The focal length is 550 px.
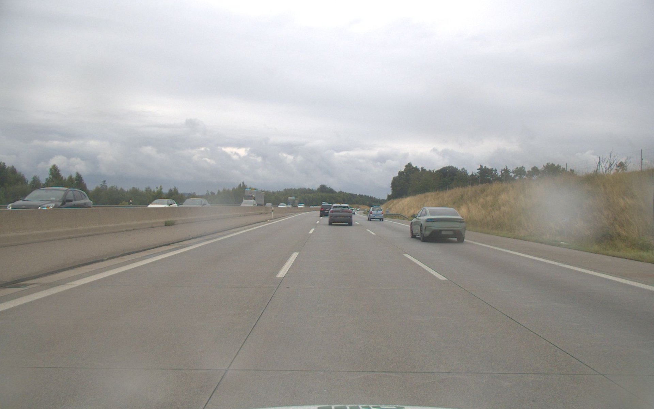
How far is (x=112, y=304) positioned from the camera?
8.18 metres

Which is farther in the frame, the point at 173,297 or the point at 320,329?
the point at 173,297

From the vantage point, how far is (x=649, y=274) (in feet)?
42.0

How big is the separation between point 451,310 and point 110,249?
11.8 metres

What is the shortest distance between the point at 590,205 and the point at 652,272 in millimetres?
19814

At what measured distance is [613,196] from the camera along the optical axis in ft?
99.0

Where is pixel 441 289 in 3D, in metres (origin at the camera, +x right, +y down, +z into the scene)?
(2.02, 1.55, 10.13)

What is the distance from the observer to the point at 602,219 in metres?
28.3

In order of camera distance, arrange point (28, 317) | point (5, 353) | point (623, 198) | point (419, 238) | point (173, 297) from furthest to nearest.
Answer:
1. point (623, 198)
2. point (419, 238)
3. point (173, 297)
4. point (28, 317)
5. point (5, 353)

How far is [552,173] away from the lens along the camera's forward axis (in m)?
44.3

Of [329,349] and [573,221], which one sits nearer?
[329,349]

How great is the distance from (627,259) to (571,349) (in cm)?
1215

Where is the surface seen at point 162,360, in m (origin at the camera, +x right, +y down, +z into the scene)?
(-1.66, 1.48, 5.36)

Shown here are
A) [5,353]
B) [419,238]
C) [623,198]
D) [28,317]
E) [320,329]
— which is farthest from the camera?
[623,198]

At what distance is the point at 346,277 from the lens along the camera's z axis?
11.6 meters

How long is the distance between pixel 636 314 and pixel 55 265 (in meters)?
11.7

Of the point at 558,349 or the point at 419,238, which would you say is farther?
the point at 419,238

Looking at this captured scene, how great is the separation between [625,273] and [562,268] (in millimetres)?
1399

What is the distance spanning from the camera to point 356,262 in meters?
14.5

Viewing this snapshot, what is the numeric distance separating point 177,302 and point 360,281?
12.9ft

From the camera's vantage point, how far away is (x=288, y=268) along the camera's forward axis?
13.2m

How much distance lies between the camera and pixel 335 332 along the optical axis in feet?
21.6

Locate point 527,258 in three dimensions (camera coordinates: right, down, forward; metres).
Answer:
(5.79, 1.63, 16.30)
